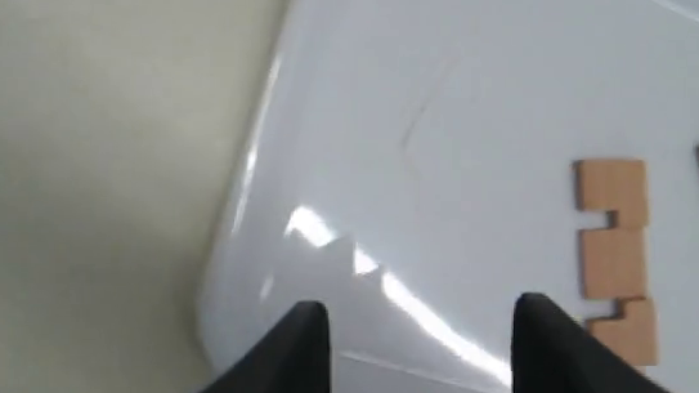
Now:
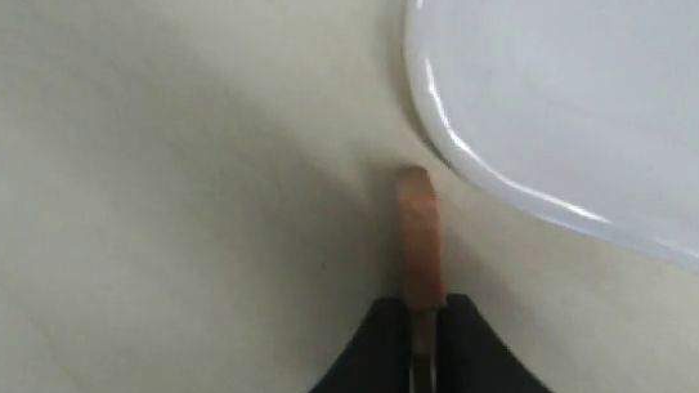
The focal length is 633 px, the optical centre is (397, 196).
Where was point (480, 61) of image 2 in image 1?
[238, 324]
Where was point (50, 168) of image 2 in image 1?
out of view
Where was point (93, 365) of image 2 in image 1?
out of view
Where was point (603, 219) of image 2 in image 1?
out of view
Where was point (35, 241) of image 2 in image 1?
out of view
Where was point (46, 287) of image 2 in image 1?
out of view
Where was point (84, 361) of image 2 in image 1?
out of view
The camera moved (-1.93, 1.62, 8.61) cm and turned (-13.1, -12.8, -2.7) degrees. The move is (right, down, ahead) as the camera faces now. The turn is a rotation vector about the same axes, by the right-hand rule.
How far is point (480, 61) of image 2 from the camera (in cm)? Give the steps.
Match in image 1: (238, 324)
Lens distortion: small
Corrected for the turn = (238, 324) rotated by (13.1, 12.8, 2.7) degrees = (382, 171)
Parallax in y = 171 - 61 = 110 px
Pixels from centre = 171 - 196 = -25 px
Depth = (focal length * move down - pixels from centre * move ahead) / parallax = (633 * 1.62 - (-25) * 8.61) / 110 = (1025.46 - (-215.25)) / 110 = 1240.71 / 110 = 11.3 cm
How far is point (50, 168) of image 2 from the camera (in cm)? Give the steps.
Match in image 1: out of view, so can't triangulate
Depth ~ 11.3 cm
